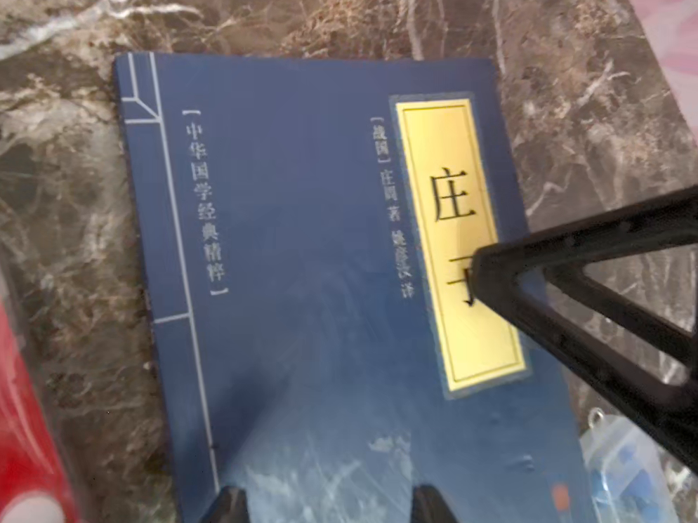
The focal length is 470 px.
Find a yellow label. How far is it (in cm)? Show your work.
Position in the image: (477, 338)
Edges: (430, 100), (488, 380)
Size in pixels = sqrt((488 - 430)^2 + (380 - 100)^2) = 286 px
True size ≈ 9.4 cm
Distance from the camera = focal length * true size / size in pixels = 470 * 9.4 / 286 = 15.4 cm
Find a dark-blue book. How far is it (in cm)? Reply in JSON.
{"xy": [326, 180], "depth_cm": 14.9}
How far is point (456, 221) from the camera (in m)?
0.166
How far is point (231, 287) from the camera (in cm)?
13.2
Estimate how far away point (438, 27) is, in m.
0.202
